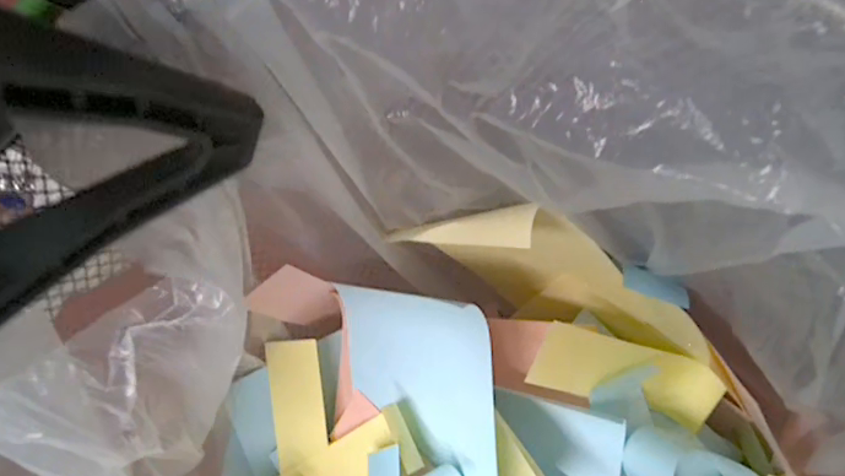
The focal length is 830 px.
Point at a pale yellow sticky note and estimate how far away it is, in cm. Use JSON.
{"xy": [585, 357], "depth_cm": 23.6}
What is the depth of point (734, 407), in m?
0.235
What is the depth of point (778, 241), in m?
0.155
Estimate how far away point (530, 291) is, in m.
0.243
